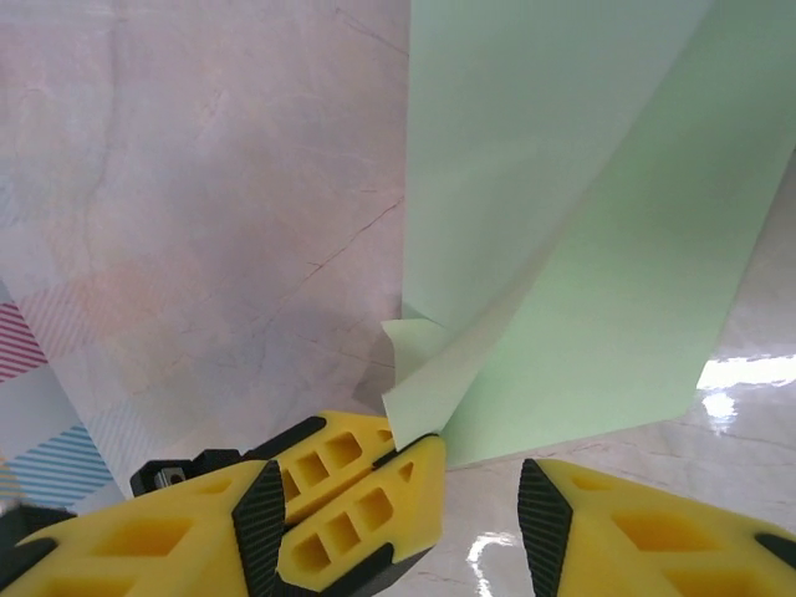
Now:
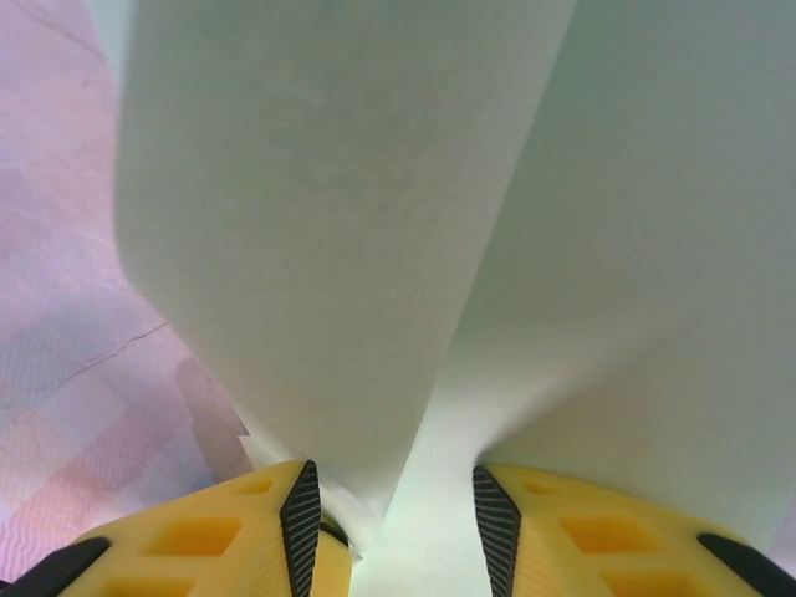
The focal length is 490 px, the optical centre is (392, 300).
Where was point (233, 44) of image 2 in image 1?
[457, 17]
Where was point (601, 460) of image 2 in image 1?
[671, 251]
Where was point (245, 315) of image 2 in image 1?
[440, 189]
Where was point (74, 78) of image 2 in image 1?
[368, 55]
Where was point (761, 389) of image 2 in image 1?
[762, 163]
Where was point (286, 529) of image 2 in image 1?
on the gripper
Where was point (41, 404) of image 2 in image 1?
[278, 310]
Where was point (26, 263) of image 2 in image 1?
[305, 186]
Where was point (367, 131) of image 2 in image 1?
[523, 49]
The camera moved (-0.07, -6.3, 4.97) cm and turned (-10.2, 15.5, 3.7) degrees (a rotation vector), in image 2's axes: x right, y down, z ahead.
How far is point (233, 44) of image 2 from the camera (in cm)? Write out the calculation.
Same point in image 1: (457, 17)
Lens distortion: small
Without the rotation = (457, 17) rotated by (10.2, -15.5, -3.7) degrees = (299, -116)
Parallax in y = -116 − 44 = -160 px
Pixels from centre = -116 − 300 = -416 px
Depth = (focal length × move down − pixels from centre × move ahead) / parallax = (490 × (-6.3) − (-416) × 4.97) / (-160) = (-3087 − (-2067.52)) / (-160) = -1019.48 / (-160) = 6.4 cm
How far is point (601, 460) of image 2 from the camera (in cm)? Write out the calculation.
Same point in image 1: (671, 251)
Lens distortion: small
Without the rotation = (671, 251) rotated by (10.2, -15.5, -3.7) degrees = (516, 157)
Parallax in y = 157 − 460 = -303 px
Pixels from centre = 157 − 300 = -143 px
Depth = (focal length × move down − pixels from centre × move ahead) / parallax = (490 × (-6.3) − (-143) × 4.97) / (-303) = (-3087 − (-710.71)) / (-303) = -2376.29 / (-303) = 7.8 cm
